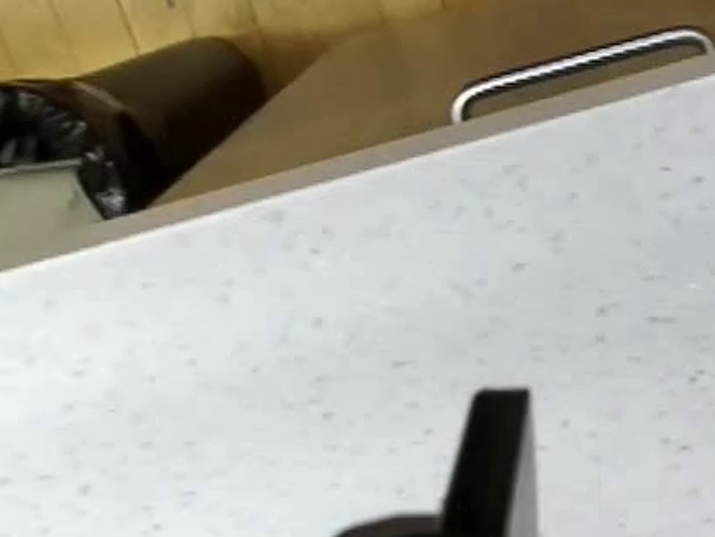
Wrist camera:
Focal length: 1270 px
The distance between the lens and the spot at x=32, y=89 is 799 mm.
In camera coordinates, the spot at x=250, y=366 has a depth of 403 mm.
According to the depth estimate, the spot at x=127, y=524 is 426 mm from the camera.
